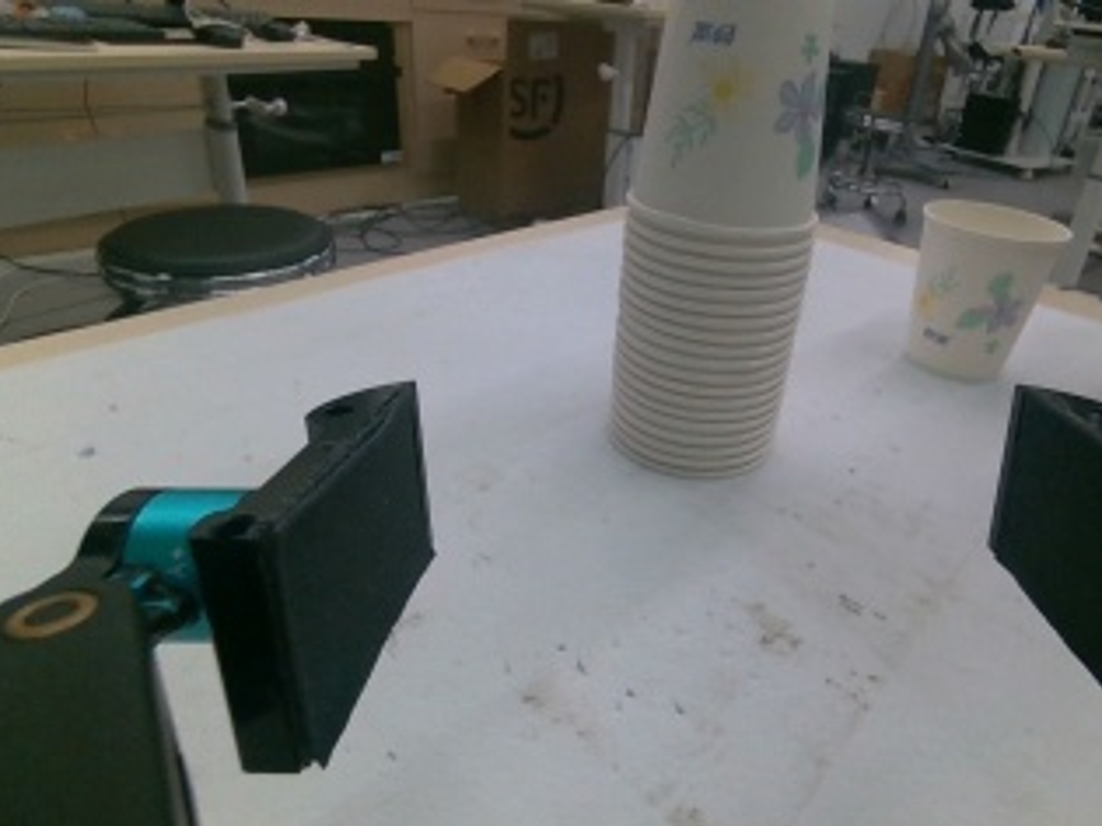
1. Width of the cup at (991, 246) please. (in inches) No need to be exact.
2
2. What's the distance from my viewpoint to the cup at (991, 246) (inches)? No need to be exact.
14
3. What's the real length of the cup at (991, 246), longest dimension (inches)? No need to be exact.
4
